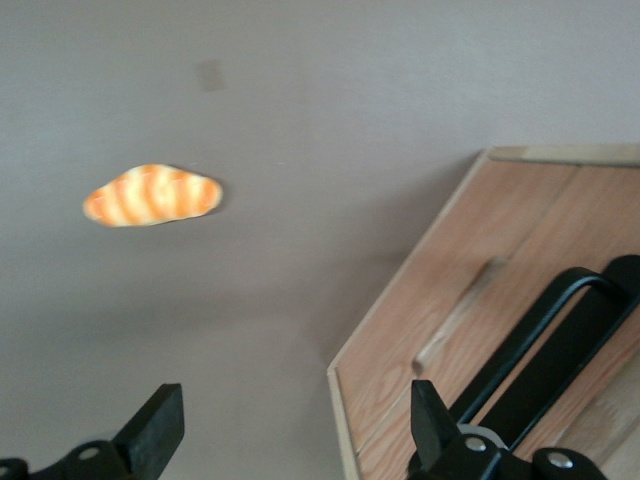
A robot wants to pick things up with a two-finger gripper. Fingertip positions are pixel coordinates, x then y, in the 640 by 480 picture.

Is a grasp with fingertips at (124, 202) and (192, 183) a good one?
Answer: No

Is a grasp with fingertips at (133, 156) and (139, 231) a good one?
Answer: Yes

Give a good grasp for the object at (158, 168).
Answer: [[150, 155], [162, 231]]

